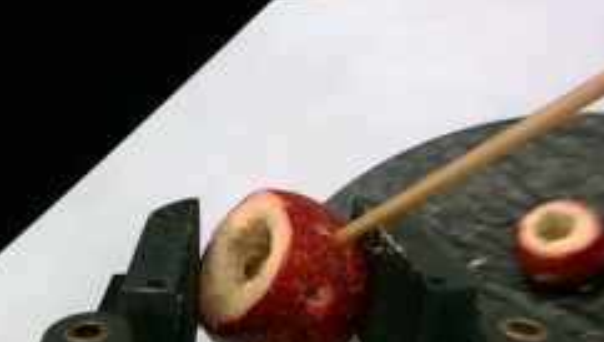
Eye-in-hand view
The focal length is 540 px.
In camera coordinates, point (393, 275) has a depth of 8.5 cm.
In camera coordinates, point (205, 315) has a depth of 8.9 cm.
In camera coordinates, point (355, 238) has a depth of 9.3 cm.
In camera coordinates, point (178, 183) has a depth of 41.4 cm.
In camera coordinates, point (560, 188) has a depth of 23.2 cm.
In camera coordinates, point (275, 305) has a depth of 8.4 cm.
